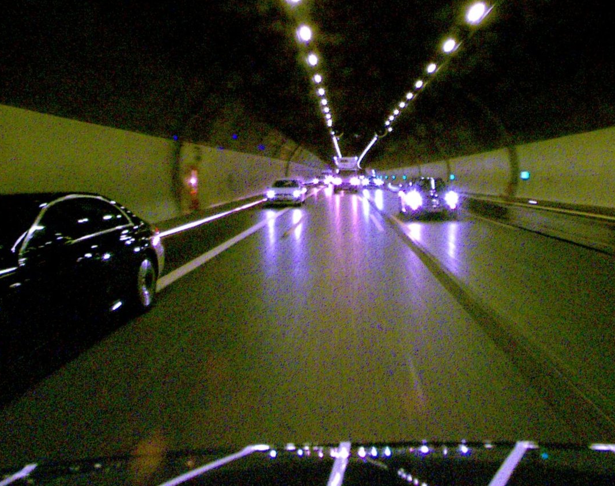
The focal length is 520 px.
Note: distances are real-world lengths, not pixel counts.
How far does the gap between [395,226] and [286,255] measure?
18.4 ft

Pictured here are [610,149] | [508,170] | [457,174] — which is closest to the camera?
[610,149]

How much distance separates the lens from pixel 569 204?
2080 centimetres

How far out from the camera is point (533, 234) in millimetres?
12469

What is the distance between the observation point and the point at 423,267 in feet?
29.9

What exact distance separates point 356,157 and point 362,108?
7090 mm

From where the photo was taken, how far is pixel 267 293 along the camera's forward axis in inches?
306

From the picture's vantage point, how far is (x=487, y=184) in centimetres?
3624

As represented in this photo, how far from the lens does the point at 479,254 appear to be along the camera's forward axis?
10.1 meters

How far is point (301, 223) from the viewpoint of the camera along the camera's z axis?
17990 millimetres

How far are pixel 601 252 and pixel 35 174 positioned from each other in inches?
460

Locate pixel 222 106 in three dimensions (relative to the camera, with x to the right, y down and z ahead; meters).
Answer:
(-3.73, -6.17, 23.59)

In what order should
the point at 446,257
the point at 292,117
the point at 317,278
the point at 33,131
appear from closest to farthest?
the point at 317,278 < the point at 446,257 < the point at 33,131 < the point at 292,117

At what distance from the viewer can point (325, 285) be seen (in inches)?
319

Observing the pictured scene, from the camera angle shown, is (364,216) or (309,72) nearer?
(364,216)

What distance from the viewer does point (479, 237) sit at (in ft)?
41.4

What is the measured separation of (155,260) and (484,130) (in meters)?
30.8

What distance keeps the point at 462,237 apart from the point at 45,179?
9.81 metres

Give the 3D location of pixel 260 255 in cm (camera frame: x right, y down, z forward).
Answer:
(-93, 23, 1150)

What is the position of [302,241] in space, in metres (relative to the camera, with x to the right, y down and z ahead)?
(-0.05, -0.08, 13.51)

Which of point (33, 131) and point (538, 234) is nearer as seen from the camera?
point (33, 131)

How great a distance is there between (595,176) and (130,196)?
17.5 m
